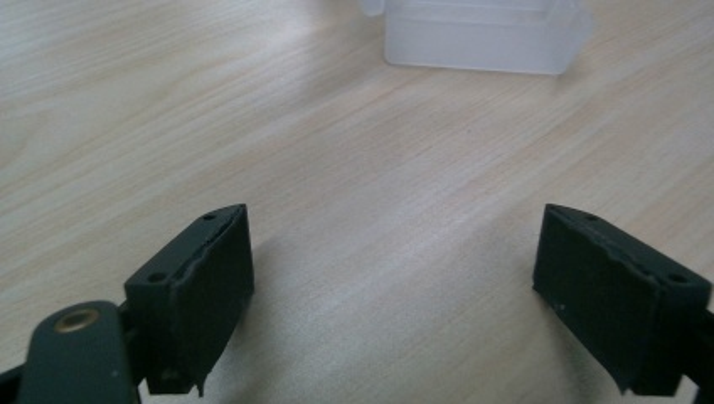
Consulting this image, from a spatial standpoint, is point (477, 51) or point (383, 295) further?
point (477, 51)

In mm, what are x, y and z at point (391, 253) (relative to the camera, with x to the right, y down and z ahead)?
(10, 15, 107)

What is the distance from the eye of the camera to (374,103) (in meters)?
0.135

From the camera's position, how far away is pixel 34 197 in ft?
0.381

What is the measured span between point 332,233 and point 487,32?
9.3 centimetres

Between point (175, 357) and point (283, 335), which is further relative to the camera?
point (283, 335)

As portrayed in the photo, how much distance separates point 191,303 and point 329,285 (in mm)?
45

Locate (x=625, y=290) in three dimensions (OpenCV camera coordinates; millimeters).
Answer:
(47, 15, 64)

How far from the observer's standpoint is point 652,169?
0.121 m

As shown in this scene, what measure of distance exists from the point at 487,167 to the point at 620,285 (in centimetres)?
6.3

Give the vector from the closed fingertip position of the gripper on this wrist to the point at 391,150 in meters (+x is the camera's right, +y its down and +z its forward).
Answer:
(0.002, -0.025, 0.011)

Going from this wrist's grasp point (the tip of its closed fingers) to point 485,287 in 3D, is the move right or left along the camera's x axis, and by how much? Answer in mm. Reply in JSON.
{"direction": "right", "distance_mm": 26}

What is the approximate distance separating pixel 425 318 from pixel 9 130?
157mm

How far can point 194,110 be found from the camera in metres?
0.134

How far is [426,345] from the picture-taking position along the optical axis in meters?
0.095

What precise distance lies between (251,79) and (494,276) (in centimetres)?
11.2

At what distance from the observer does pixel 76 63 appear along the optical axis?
14.6cm

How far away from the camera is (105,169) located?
0.122 metres

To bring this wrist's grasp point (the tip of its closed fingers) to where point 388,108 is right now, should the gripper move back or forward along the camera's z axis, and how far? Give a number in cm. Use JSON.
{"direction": "forward", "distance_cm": 2.0}

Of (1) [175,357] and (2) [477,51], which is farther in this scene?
(2) [477,51]

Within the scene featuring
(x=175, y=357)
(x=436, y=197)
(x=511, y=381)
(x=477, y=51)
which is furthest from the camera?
(x=477, y=51)

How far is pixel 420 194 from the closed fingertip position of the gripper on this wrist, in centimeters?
1.5

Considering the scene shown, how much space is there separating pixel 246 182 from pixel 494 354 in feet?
0.289

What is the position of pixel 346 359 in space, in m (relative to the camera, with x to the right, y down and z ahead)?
(-0.003, 0.040, 0.093)

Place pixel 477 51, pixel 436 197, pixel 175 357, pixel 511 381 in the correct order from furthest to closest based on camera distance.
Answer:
pixel 477 51, pixel 436 197, pixel 511 381, pixel 175 357

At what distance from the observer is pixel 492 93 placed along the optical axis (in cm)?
13.7

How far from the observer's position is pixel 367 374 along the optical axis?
0.300 ft
